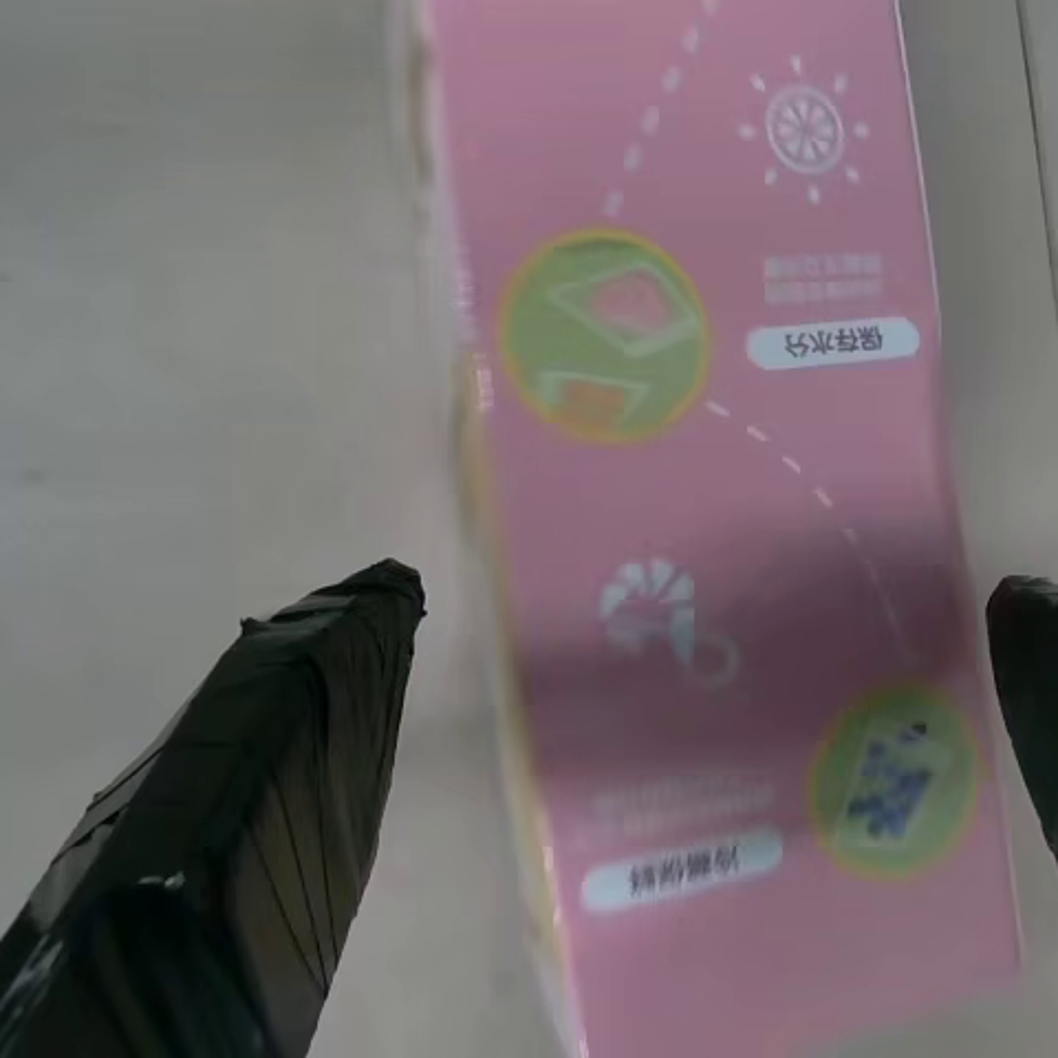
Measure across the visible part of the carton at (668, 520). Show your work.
Real size ≈ 5.1 cm
Opposite edges: (490, 544), (949, 484)
Size in pixels = sqrt((949 - 490)^2 + (544 - 484)^2) = 463 px
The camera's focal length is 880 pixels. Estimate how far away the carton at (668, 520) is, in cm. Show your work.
Distance from the camera = focal length * real size / size in pixels = 880 * 5.1 / 463 = 9.7 cm
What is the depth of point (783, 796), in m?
0.092
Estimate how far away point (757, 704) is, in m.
0.091
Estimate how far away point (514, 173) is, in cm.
8.6
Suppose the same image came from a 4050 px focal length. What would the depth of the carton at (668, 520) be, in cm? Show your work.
Distance from the camera = focal length * real size / size in pixels = 4050 * 5.1 / 463 = 44.6 cm
